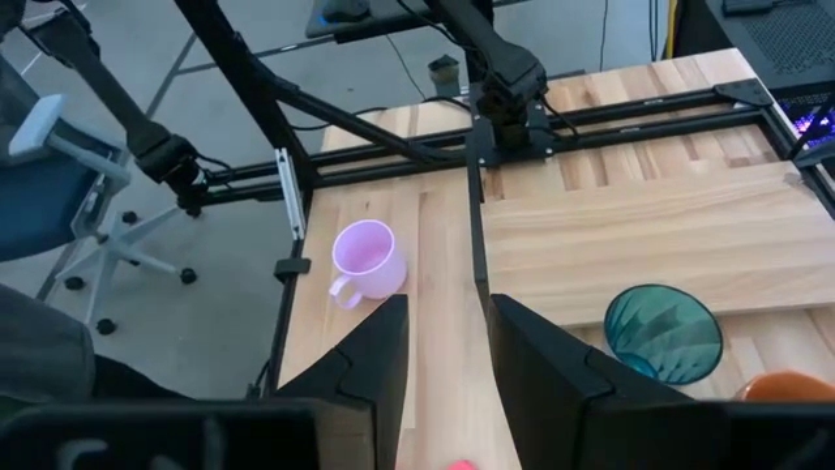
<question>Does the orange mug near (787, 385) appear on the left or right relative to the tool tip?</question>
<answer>right</answer>
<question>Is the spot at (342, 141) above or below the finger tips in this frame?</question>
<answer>above</answer>
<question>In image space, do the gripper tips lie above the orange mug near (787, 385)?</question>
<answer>yes</answer>
